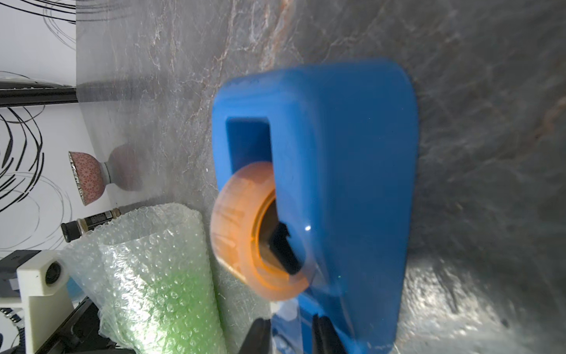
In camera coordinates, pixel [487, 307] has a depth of 3 inches.
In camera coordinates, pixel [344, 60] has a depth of 4 inches.
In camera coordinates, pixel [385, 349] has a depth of 4 inches.
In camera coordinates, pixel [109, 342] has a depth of 10 inches.
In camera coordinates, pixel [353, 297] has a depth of 3 inches.
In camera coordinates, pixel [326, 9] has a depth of 4 inches.
